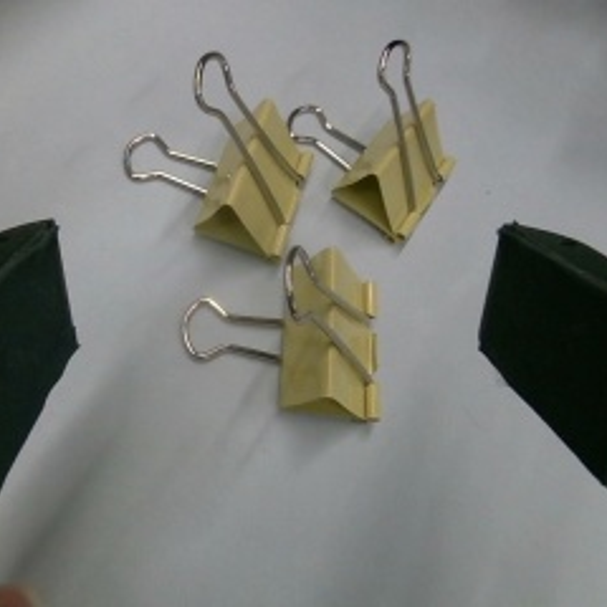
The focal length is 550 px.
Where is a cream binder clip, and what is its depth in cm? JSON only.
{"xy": [330, 385], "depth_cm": 13.5}
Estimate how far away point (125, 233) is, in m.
0.159
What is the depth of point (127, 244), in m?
0.158
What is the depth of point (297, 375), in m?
0.143
